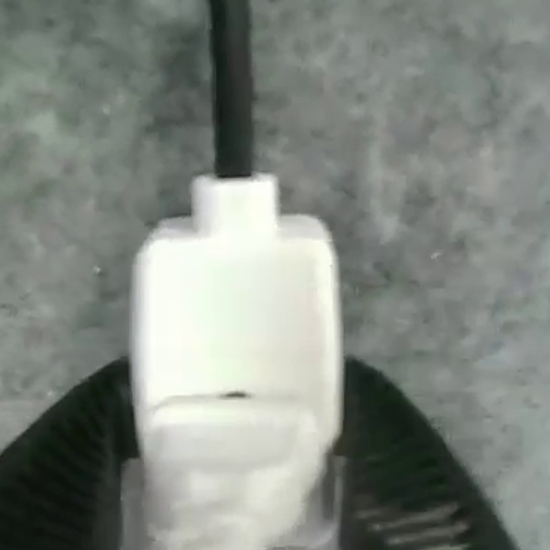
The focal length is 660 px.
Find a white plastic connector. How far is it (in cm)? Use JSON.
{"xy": [236, 346], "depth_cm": 9.8}
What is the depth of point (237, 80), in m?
0.09
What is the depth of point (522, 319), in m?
0.12
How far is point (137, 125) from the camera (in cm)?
9.3
